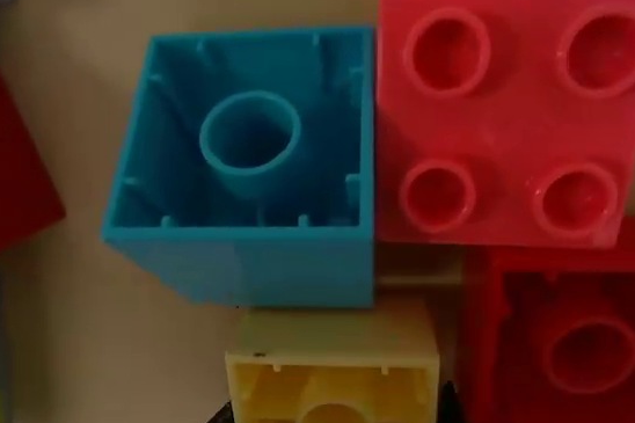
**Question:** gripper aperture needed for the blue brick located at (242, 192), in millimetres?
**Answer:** 32 mm

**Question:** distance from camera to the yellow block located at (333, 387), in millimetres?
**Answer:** 72 mm

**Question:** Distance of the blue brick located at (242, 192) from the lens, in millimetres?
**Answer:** 62 mm

